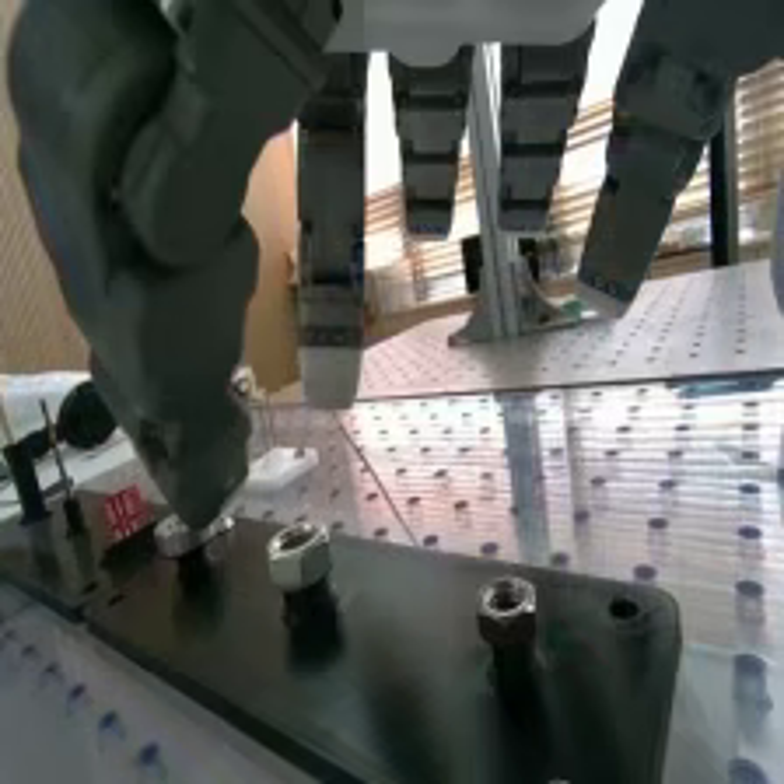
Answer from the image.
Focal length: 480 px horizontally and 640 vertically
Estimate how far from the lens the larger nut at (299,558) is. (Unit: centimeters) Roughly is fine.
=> In this image, the depth of the larger nut at (299,558) is roughly 15cm.
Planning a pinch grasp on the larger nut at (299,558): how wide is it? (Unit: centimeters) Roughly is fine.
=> A gripper closing on the larger nut at (299,558) needs an opening of about 2cm.
